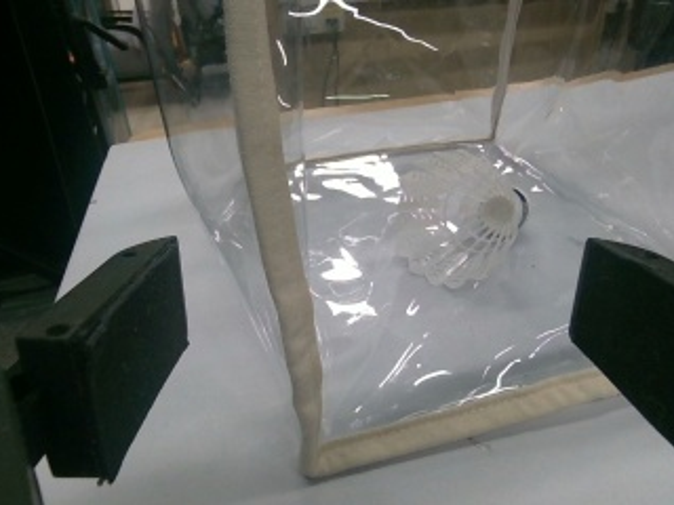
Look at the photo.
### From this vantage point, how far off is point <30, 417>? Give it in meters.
0.060

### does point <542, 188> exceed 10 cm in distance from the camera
yes

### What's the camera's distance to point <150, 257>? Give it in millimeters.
86

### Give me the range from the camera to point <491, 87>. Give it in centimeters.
37.2

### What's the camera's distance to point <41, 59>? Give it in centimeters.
108.4

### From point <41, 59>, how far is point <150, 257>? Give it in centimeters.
129.4

